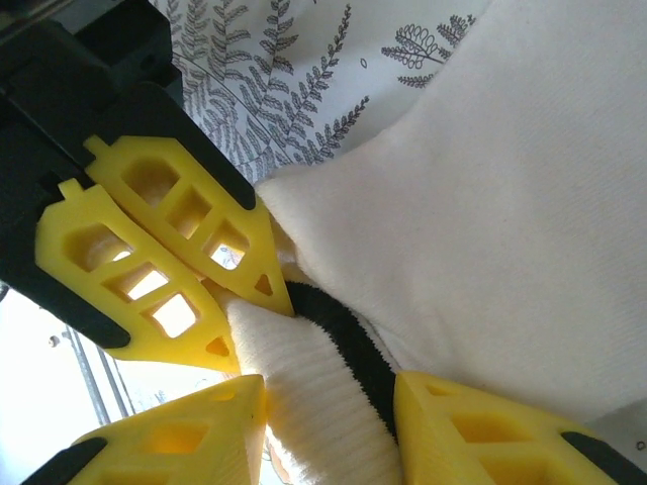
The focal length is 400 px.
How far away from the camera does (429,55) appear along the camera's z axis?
101mm

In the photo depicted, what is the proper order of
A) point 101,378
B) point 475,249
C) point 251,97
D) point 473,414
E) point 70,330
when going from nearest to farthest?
1. point 473,414
2. point 475,249
3. point 251,97
4. point 101,378
5. point 70,330

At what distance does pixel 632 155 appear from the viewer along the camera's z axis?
7.6 centimetres

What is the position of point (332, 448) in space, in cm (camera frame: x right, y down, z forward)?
(0.1, 4.6, 8.7)

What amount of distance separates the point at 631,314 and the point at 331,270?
0.066m

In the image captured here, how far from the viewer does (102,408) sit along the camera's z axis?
0.264 m

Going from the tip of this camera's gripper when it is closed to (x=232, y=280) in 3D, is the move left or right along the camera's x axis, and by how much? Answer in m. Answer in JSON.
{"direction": "left", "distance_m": 0.025}

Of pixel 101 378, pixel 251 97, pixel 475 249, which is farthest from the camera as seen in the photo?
pixel 101 378

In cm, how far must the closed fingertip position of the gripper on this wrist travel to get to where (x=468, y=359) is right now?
3.5

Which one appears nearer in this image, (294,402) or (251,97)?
(294,402)

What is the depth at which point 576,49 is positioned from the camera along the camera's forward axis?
8.0cm

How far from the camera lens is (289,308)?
11.1 cm

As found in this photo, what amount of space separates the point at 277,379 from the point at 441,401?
0.039 meters

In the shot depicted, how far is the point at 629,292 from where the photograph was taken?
7.7 cm

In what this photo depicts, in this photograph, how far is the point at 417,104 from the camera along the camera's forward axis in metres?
0.104

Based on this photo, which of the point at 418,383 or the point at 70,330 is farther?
the point at 70,330

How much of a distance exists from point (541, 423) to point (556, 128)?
2.32 inches

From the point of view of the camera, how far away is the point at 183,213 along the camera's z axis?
3.86 inches

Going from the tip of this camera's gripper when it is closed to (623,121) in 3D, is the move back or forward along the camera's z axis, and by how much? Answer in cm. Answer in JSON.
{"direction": "back", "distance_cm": 1.7}

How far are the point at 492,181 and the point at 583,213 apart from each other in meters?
0.020

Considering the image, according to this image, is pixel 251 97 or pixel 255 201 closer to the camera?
pixel 255 201

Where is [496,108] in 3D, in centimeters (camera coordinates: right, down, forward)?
(4.0, -3.1, 9.1)

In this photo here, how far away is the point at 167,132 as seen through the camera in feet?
0.301

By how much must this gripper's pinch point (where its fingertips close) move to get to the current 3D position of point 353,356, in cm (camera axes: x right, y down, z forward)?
(0.6, -0.6, 0.8)

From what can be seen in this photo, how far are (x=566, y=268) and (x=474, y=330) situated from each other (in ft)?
0.085

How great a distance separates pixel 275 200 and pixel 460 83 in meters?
0.055

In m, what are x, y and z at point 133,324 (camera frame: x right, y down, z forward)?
(-0.044, 0.019, 0.089)
